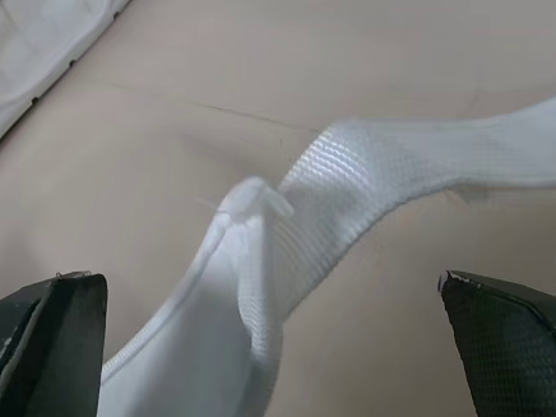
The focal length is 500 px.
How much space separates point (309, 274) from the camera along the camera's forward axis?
84 millimetres

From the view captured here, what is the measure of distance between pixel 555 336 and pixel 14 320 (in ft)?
0.244

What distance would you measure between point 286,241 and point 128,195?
14.4 centimetres

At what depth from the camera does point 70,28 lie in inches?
11.31

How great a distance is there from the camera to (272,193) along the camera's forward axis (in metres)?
0.083

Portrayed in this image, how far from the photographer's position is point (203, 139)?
204 millimetres

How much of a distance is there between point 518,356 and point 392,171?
3.5cm

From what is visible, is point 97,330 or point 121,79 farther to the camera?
point 121,79

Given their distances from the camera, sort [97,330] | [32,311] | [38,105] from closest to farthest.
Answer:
1. [32,311]
2. [97,330]
3. [38,105]

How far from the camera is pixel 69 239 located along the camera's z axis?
218 mm

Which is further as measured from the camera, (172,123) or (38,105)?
(38,105)

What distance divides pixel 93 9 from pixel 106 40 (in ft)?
0.060

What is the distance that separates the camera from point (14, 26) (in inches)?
10.63

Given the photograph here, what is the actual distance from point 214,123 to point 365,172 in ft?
0.425

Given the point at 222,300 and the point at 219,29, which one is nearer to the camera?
the point at 222,300

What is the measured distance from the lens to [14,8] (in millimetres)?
266

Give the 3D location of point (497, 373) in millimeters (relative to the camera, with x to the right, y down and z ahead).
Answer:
(35, 27, 82)

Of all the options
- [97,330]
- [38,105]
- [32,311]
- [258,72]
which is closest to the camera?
[32,311]

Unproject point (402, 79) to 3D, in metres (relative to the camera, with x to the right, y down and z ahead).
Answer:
(0.039, -0.041, 0.166)

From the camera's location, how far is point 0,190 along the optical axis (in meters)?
0.279

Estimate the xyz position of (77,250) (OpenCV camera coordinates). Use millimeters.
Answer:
(-89, 19, 211)

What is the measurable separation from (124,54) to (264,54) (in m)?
0.107

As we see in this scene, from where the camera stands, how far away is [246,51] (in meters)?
0.218
